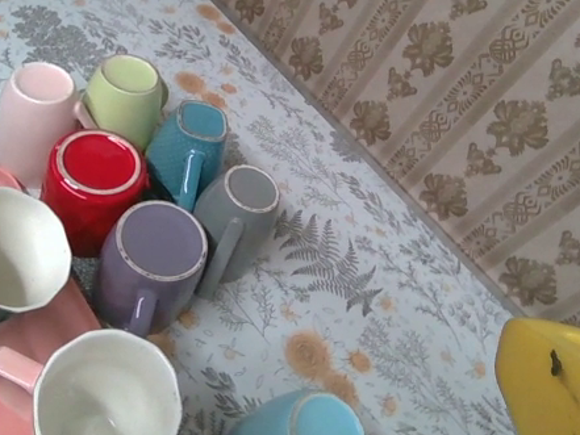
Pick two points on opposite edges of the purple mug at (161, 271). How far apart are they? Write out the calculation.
Physical size ≈ 7.9 cm
Endpoints: (101, 250), (197, 284)
Size in pixels = √((197 − 101)² + (284 − 250)²) = 102 px
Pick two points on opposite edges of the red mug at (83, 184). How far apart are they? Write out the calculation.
Physical size ≈ 7.3 cm
Endpoints: (50, 158), (120, 213)
Size in pixels = √((120 − 50)² + (213 − 158)²) = 89 px
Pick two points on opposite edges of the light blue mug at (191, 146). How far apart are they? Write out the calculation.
Physical size ≈ 9.0 cm
Endpoints: (163, 186), (218, 110)
Size in pixels = √((218 − 163)² + (186 − 110)²) = 94 px
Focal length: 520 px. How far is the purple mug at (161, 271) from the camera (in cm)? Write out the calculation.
Depth = focal length × physical size ÷ size in pixels = 520 × 7.9 ÷ 102 = 40.3 cm
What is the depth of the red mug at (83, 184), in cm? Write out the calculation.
Depth = focal length × physical size ÷ size in pixels = 520 × 7.3 ÷ 89 = 42.7 cm
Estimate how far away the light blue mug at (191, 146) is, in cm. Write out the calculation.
Depth = focal length × physical size ÷ size in pixels = 520 × 9.0 ÷ 94 = 49.8 cm
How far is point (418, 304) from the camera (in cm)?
56.9
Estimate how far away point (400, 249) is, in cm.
61.4
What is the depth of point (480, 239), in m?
0.657
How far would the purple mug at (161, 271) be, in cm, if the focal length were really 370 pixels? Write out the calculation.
Depth = focal length × physical size ÷ size in pixels = 370 × 7.9 ÷ 102 = 28.7 cm
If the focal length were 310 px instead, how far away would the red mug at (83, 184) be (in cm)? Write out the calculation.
Depth = focal length × physical size ÷ size in pixels = 310 × 7.3 ÷ 89 = 25.4 cm
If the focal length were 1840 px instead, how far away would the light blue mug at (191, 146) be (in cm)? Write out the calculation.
Depth = focal length × physical size ÷ size in pixels = 1840 × 9.0 ÷ 94 = 176.2 cm
